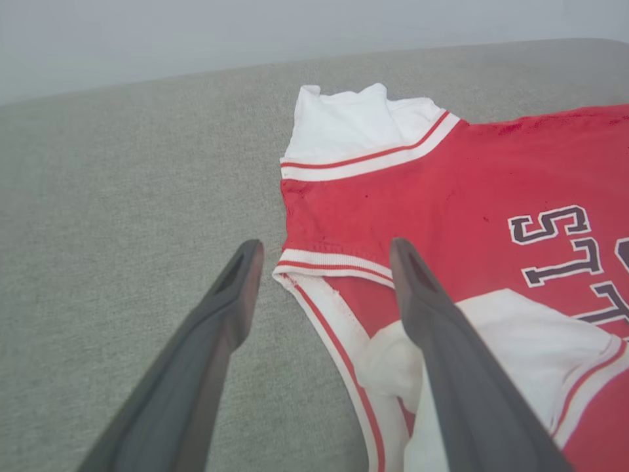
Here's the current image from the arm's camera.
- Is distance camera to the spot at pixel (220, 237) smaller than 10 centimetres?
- No.
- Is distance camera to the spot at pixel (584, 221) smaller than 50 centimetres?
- Yes.
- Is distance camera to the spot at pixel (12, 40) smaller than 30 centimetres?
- No.
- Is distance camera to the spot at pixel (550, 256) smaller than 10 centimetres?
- No.
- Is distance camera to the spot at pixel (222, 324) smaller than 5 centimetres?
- No.
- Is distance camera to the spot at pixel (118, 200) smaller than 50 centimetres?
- Yes.
